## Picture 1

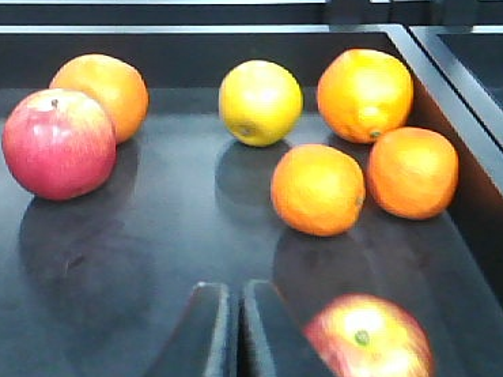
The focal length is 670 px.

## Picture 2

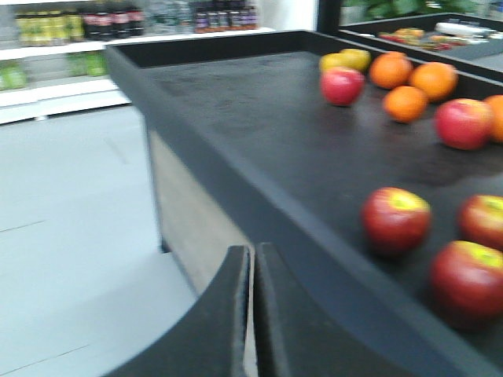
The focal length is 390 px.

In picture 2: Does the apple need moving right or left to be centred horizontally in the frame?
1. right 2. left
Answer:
2.
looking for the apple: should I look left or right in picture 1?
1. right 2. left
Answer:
2.
